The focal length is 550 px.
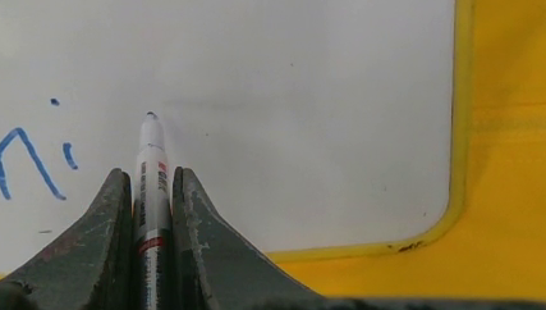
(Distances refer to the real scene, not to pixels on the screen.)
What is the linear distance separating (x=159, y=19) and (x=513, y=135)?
0.15 m

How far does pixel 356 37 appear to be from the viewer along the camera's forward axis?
199mm

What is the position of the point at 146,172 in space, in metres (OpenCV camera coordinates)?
(-0.030, 0.004, 0.129)

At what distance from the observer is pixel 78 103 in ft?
0.67

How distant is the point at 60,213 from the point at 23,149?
34 millimetres

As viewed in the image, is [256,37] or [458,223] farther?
[458,223]

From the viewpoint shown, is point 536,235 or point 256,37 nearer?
point 256,37

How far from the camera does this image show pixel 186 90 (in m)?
0.20

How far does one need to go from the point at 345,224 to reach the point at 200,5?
110 millimetres

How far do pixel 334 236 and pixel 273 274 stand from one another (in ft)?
0.55

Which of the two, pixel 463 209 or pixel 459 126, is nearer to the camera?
pixel 459 126

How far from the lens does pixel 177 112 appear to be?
0.685 ft

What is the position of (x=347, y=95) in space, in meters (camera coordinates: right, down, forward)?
(0.026, -0.022, 0.210)

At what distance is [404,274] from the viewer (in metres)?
0.25

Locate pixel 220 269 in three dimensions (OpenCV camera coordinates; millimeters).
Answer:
(-8, 16, 81)

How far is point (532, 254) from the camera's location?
0.784 ft

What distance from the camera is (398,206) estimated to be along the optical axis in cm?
23.8

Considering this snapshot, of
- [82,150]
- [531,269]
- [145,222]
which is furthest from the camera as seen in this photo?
[531,269]

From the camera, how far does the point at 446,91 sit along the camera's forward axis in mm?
212

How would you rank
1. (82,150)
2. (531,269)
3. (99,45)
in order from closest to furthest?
(99,45)
(82,150)
(531,269)

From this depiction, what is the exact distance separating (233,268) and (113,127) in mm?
144

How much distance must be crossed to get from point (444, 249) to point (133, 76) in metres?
0.15

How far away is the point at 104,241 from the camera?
0.09 meters
